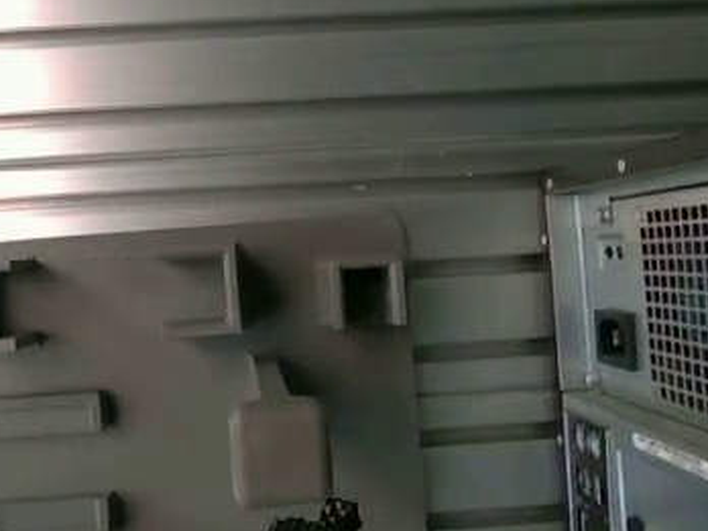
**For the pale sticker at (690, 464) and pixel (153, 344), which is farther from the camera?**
I think pixel (153, 344).

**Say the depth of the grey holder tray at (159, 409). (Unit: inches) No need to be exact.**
14 in from the camera.

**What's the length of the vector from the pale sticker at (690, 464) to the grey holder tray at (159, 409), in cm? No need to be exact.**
That's roughly 21 cm.

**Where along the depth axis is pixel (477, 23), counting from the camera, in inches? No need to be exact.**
Roughly 15 in from the viewpoint.

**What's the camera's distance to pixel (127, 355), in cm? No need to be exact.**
36 cm.

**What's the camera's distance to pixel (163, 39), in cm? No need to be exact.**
Approximately 37 cm.

